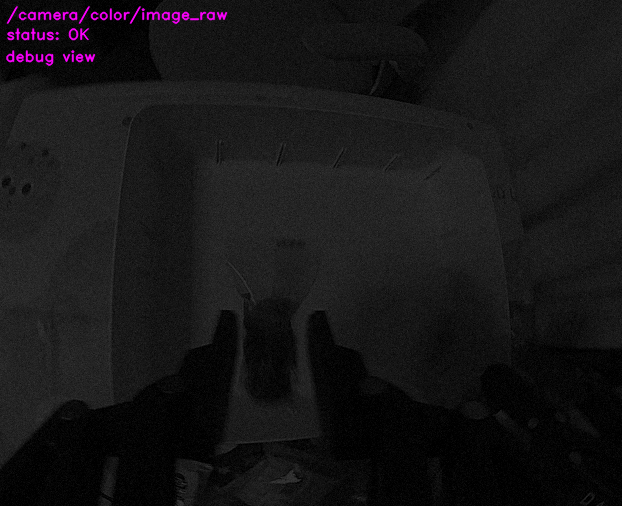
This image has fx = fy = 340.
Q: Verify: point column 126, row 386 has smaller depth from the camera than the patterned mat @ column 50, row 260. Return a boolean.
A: True
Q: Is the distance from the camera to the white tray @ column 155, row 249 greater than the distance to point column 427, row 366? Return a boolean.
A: False
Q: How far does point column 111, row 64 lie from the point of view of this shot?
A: 97.8 centimeters.
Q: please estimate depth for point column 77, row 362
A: 24.1 centimeters.
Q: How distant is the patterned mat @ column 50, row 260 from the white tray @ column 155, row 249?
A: 11.3 centimeters.
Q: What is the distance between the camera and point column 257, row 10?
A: 62.7 centimeters.
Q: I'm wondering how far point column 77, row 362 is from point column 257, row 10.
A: 77.2 centimeters.
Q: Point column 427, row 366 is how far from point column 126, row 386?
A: 27.9 centimeters.
